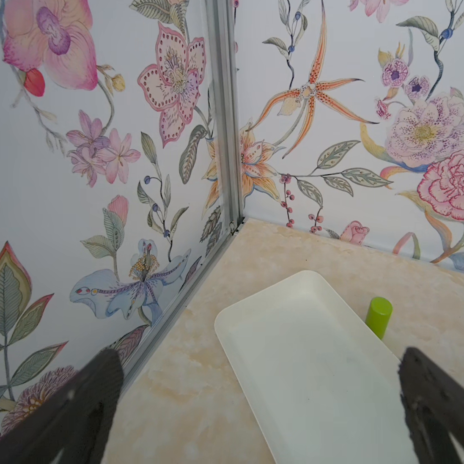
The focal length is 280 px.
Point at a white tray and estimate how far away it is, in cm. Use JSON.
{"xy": [314, 367], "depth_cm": 39.1}
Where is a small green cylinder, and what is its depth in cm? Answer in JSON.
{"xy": [380, 311], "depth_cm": 39.5}
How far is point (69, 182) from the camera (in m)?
0.309
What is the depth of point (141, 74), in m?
0.369
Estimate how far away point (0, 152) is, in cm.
24.5
